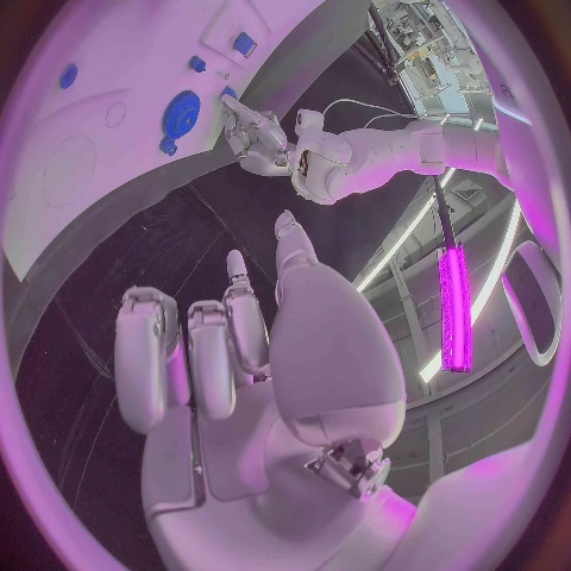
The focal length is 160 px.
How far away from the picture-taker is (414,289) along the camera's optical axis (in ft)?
7.506

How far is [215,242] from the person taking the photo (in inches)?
33.29

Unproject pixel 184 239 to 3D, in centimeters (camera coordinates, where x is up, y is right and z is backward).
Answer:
(18.2, -47.7, -70.6)

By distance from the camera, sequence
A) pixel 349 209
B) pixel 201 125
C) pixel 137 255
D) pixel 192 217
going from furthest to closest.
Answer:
pixel 349 209 → pixel 192 217 → pixel 137 255 → pixel 201 125

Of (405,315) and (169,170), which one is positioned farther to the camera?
(405,315)

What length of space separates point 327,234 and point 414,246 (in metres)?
2.628

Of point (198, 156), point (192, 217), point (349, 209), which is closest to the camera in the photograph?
point (198, 156)

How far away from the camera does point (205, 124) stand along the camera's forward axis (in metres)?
0.222

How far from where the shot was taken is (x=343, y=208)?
3.582 ft

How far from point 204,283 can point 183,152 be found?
24.78 inches

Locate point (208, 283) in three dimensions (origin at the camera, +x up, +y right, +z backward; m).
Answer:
(0.006, -0.382, -0.806)

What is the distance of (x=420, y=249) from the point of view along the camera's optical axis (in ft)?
7.788

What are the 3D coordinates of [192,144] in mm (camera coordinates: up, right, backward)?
(217, -170, -236)

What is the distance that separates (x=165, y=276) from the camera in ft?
2.144

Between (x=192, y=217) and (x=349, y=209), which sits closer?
(x=192, y=217)

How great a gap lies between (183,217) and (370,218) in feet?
4.348

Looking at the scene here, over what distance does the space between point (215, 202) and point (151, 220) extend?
0.370 m

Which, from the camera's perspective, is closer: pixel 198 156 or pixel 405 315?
pixel 198 156

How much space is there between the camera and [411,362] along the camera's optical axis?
1.921m

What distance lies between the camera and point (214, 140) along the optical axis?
29.7 cm

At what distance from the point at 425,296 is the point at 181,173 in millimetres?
3255

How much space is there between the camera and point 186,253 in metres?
0.723

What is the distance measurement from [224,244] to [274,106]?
63.4 centimetres
